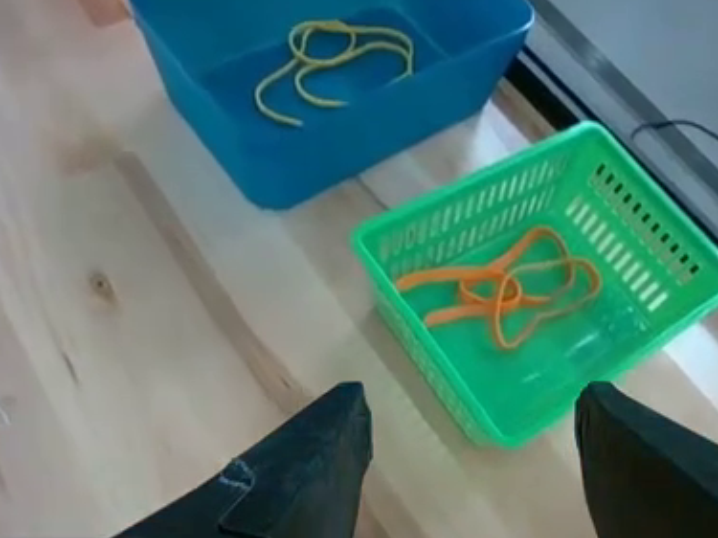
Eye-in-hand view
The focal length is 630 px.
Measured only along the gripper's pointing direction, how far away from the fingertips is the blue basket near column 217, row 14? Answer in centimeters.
28.5 cm

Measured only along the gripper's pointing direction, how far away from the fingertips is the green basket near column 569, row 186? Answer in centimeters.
24.6 cm

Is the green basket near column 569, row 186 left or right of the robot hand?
right

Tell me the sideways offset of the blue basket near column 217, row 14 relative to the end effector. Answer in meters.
0.126 m to the left

